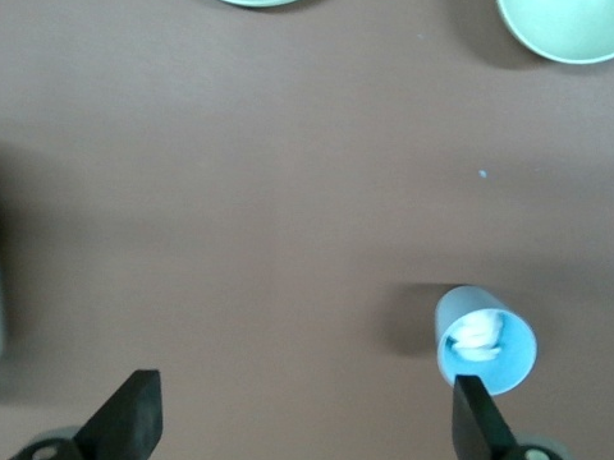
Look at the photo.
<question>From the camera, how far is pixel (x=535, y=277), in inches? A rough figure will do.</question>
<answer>Estimated at 18 inches.</answer>
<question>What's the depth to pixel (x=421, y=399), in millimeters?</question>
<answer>The camera is 503 millimeters from pixel (x=421, y=399).</answer>
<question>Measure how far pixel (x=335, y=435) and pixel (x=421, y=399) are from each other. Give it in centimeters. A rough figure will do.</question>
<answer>About 10 centimeters.</answer>
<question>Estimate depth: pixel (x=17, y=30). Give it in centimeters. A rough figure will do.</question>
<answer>It's roughly 45 centimeters from the lens.</answer>
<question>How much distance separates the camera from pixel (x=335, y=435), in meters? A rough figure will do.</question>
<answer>Its depth is about 0.52 meters.</answer>
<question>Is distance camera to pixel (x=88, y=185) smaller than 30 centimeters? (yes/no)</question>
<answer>No</answer>
